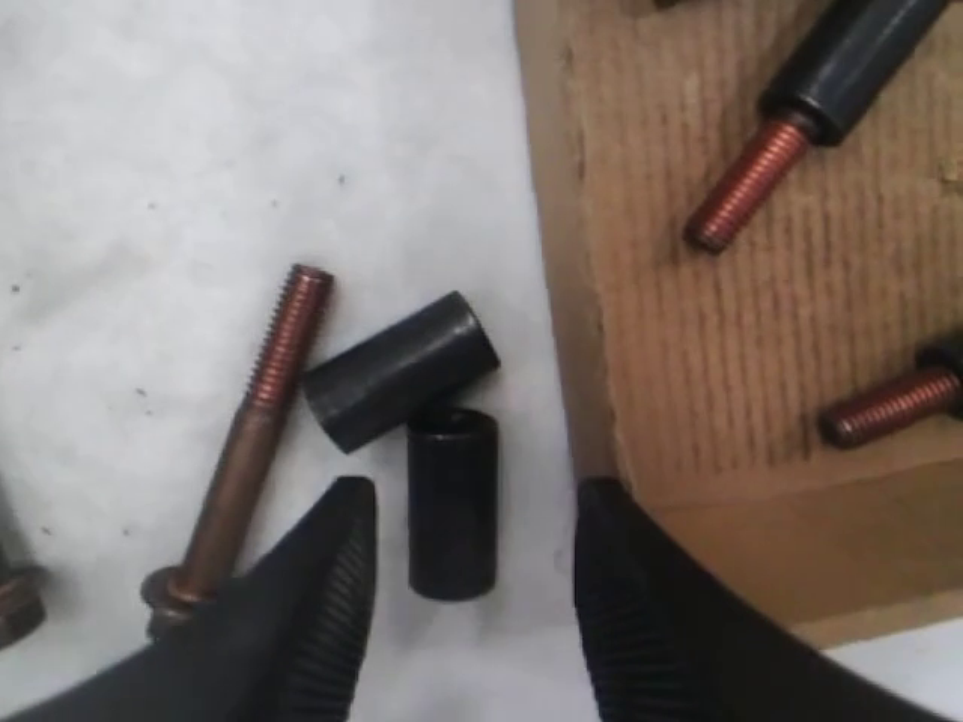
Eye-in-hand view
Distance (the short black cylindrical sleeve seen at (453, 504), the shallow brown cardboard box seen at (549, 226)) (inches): 2
